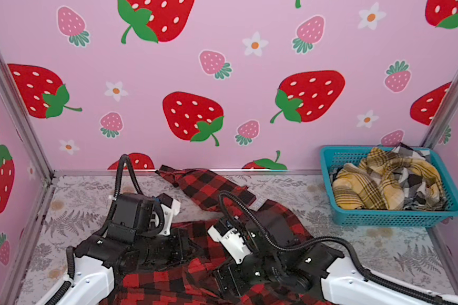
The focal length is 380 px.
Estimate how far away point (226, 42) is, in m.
0.953
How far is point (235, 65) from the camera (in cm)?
99.6
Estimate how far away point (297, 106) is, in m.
1.093
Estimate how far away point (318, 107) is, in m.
1.096
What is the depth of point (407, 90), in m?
1.055
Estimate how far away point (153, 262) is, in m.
0.702
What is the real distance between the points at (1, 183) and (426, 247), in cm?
116.0
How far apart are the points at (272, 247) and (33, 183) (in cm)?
90.0
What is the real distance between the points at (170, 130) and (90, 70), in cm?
27.8
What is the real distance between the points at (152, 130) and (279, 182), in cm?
42.6
